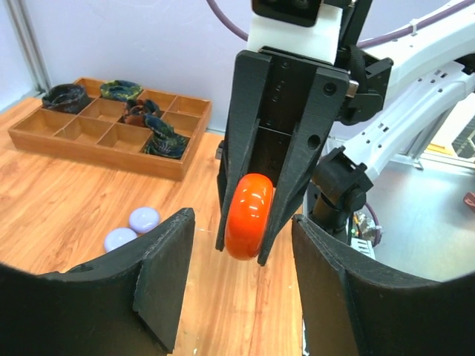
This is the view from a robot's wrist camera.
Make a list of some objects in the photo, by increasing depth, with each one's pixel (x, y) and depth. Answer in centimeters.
1. light purple round disc: [143, 219]; 47.4 cm
2. wooden compartment tray: [96, 136]; 63.9 cm

